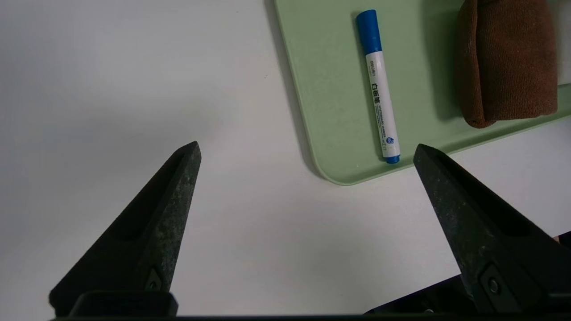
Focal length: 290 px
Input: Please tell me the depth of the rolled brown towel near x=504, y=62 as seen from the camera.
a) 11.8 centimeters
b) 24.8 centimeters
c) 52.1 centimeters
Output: b)
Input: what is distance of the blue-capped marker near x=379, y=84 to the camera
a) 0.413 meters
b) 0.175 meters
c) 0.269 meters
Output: c)
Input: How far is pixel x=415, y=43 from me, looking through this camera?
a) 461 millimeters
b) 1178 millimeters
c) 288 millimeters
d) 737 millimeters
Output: c)
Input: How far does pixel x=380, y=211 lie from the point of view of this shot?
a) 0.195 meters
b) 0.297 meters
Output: b)
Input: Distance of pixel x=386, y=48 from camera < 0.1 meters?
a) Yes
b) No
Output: b)
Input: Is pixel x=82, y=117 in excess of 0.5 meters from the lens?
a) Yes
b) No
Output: b)
